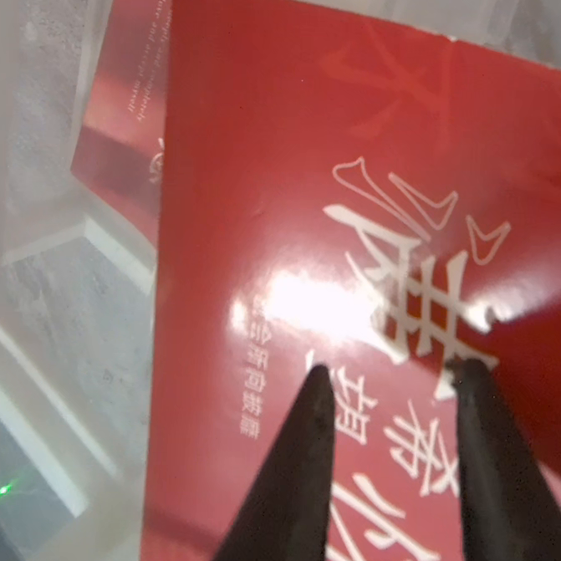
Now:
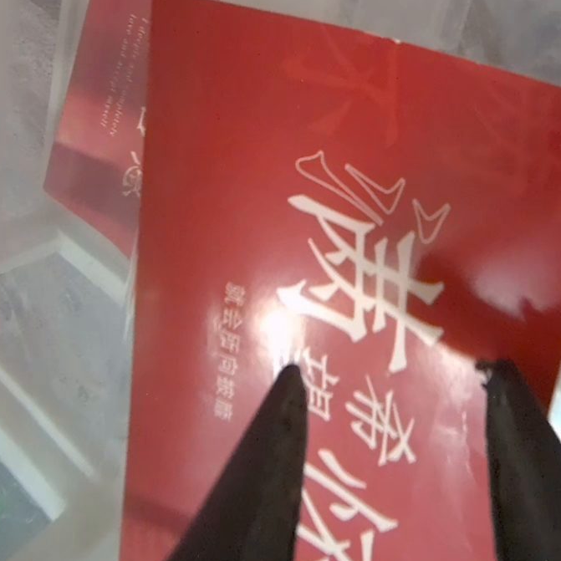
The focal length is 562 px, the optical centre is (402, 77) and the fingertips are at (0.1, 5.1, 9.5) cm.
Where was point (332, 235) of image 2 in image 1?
[372, 249]
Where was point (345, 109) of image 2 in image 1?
[390, 113]
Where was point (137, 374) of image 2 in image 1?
[157, 389]
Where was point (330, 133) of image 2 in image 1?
[372, 138]
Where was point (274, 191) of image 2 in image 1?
[308, 198]
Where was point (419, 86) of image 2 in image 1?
[477, 90]
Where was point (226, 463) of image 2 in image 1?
[253, 481]
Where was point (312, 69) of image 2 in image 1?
[353, 67]
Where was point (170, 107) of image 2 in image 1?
[192, 104]
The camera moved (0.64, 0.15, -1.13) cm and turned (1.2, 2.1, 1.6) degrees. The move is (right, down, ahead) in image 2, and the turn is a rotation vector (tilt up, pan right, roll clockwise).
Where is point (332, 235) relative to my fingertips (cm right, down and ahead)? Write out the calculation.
Same point in image 1: (372, 249)
Lens distortion: small
Corrected for the turn = (372, 249) rotated by (-1.2, -2.1, -1.6) degrees = (356, 263)
Parallax in y = 263 − 235 = 28 px
Pixels from centre = 263 − 77 = 186 px
Depth = (focal length × move down − pixels from centre × move ahead) / parallax = (562 × 0.15 − 186 × (-1.13)) / 28 = (84.3 − (-210.18)) / 28 = 294.48 / 28 = 10.5 cm
Right of the camera ≈ -1.3 cm
Down from the camera ≈ 2.8 cm
From the fingertips = (right, down, depth) − fingertips = (-1.3, 2.8, 10.5) − (0.1, 5.1, 9.5) = (-1.4, -2.3, 1.0) cm
Would the fingertips close on that exact spot? no
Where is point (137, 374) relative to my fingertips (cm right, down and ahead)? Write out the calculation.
Same point in image 1: (157, 389)
Lens distortion: small
Corrected for the turn = (157, 389) rotated by (-1.2, -2.1, -1.6) degrees = (138, 417)
Parallax in y = 417 − 374 = 43 px
Pixels from centre = 417 − 77 = 340 px
Depth = (focal length × move down − pixels from centre × move ahead) / parallax = (562 × 0.15 − 340 × (-1.13)) / 43 = (84.3 − (-384.2)) / 43 = 468.5 / 43 = 10.9 cm
Right of the camera ≈ -5.1 cm
Down from the camera ≈ 5.4 cm
From the fingertips = (right, down, depth) − fingertips = (-5.1, 5.4, 10.9) − (0.1, 5.1, 9.5) = (-5.2, 0.3, 1.4) cm
Would the fingertips close on that exact spot? no
